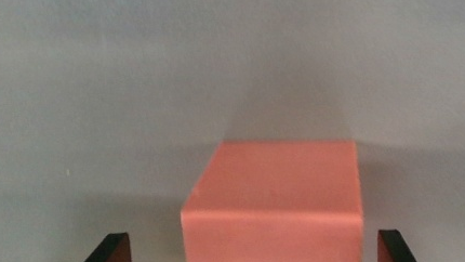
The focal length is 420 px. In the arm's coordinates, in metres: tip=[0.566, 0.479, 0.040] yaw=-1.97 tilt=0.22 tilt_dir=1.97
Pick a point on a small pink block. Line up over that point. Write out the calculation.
Small pink block: at (274, 219)
Going straight down, the gripper lands at: (254, 238)
Error right in the image ≈ 0.012 m
Error up in the image ≈ 0.023 m
Image right, in the arm's axes = (cos(yaw), sin(yaw)) = (cos(-1.97), sin(-1.97)) = (-0.389, -0.921)
Image up, in the arm's axes = (-sin(yaw), cos(yaw)) = (0.921, -0.389)
Move = error right × image right + error up × image up = 0.012 × (-0.389, -0.921) + 0.023 × (0.921, -0.389) = (0.017, -0.020) m
Target = tip + move = (0.566, 0.479) + (0.017, -0.020) = (0.583, 0.459) m
Length of the move = √(0.017² + (-0.020)²) = 0.026 m
Lined up before the move (within 0.02 m)? 0.026 ≥ 0.02, so no
